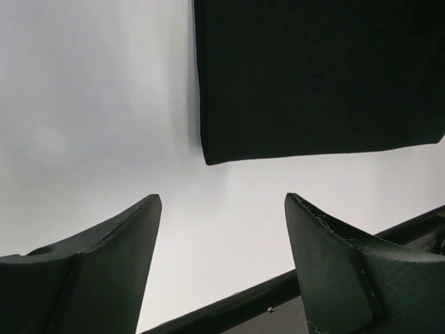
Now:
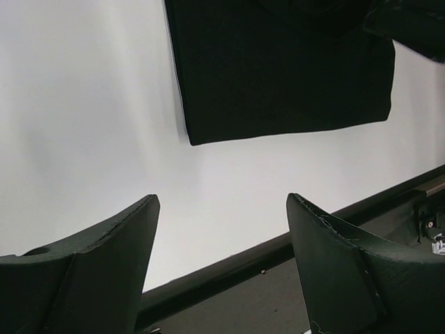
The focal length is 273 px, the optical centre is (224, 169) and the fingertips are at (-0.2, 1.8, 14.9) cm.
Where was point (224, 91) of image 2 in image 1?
[258, 93]
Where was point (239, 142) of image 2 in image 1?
[267, 161]
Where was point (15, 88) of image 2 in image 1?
out of view
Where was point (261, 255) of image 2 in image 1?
[267, 287]
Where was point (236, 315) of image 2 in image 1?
out of view
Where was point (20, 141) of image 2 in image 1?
out of view
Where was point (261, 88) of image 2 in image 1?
[307, 93]
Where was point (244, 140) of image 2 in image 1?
[274, 158]
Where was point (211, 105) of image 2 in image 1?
[240, 112]
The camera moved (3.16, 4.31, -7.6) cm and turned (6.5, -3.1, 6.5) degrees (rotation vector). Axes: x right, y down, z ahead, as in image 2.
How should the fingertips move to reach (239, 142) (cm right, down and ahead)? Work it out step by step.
Same point in image 1: (267, 161)
Lens distortion: small
Corrected for the turn = (267, 161) rotated by (-6.5, 3.1, -6.5) degrees = (283, 186)
Disparity in x = 283 − 239 = 44 px
Pixels from centre = 283 − 224 = 59 px
Depth = (focal length × move right − pixels from centre × move ahead) ÷ disparity = (273 × 3.16 − 59 × (-7.6)) ÷ 44 = (862.68 − (-448.4)) ÷ 44 = 1311.08 ÷ 44 = 29.8 cm
Right of the camera = (x − centre x) × depth ÷ focal length = (239 − 224) × 29.8 ÷ 273 = 1.6 cm
Down from the camera = (y − centre y) × depth ÷ focal length = (142 − 169) × 29.8 ÷ 273 = -2.9 cm
From the fingertips = (right, down, depth) − fingertips = (1.6, -2.9, 29.8) − (-0.2, 1.8, 14.9) = (1.8, -4.7, 14.9) cm
Would closing now pinch that exact spot? no
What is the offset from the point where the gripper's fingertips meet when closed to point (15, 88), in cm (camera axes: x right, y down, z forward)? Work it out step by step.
Same point in image 1: out of view, so can't triangulate
Estimated depth ≈ 21.2 cm
Right of the camera ≈ -16.5 cm
Down from the camera ≈ -6.3 cm
From the fingertips = (right, down, depth) − fingertips = (-16.5, -6.3, 21.2) − (-0.2, 1.8, 14.9) = (-16.3, -8.1, 6.3) cm
Would closing now pinch that exact spot? no
